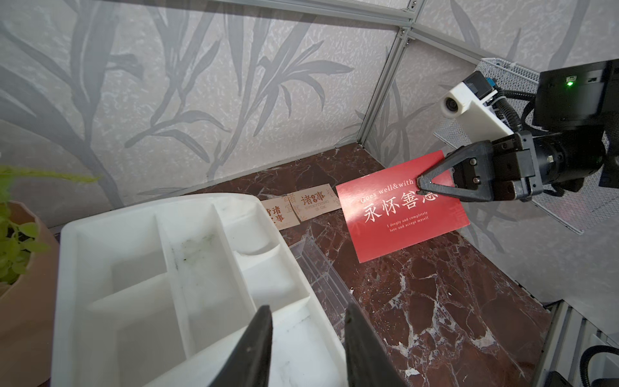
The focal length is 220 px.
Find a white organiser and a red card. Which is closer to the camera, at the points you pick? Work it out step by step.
White organiser: pixel (171, 268), depth ~ 18.0 cm
Red card: pixel (394, 218), depth ~ 27.3 cm
Depths: 18.0 < 27.3
Closer to the camera: white organiser
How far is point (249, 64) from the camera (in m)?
0.479
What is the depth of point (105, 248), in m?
0.191
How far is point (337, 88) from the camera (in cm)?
67.9
